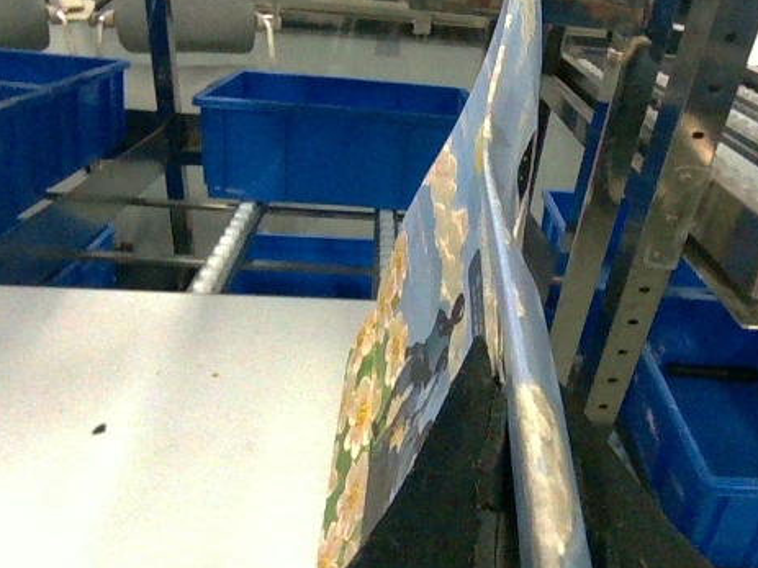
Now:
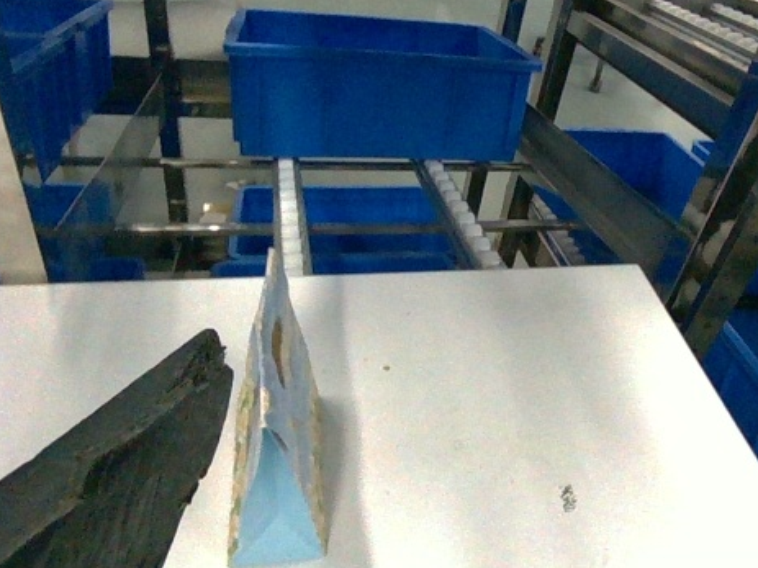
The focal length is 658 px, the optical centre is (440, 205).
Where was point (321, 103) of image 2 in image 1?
[281, 152]
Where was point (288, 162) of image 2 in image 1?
[249, 205]
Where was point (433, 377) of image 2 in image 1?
[257, 386]
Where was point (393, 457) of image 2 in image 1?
[187, 448]
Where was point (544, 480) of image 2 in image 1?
[318, 483]
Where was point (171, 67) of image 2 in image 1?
[175, 120]
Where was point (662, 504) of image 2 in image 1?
hidden
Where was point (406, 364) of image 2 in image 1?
[238, 372]
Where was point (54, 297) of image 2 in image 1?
out of view
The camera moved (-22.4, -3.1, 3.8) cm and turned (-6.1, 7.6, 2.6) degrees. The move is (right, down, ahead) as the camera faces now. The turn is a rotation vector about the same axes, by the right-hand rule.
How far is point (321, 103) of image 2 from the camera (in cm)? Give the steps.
In image 1: (281, 152)
Lens distortion: small
With the camera's turn undone = (281, 152) rotated by (6.1, -7.6, -2.6) degrees = (178, 86)
Shift in x = 178 - 321 = -143 px
Pixels from centre = 178 - 440 = -262 px
Depth = (focal length × move right - pixels from centre × move ahead) / shift = (658 × (-22.4) - (-262) × 3.8) / (-143) = (-14739.2 - (-995.6)) / (-143) = -13743.6 / (-143) = 96.1 cm
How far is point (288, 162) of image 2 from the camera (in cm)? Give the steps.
In image 1: (249, 205)
Lens distortion: small
With the camera's turn undone = (249, 205) rotated by (6.1, -7.6, -2.6) degrees = (147, 144)
Shift in x = 147 - 288 = -141 px
Pixels from centre = 147 - 440 = -293 px
Depth = (focal length × move right - pixels from centre × move ahead) / shift = (658 × (-22.4) - (-293) × 3.8) / (-141) = (-14739.2 - (-1113.4)) / (-141) = -13625.8 / (-141) = 96.6 cm
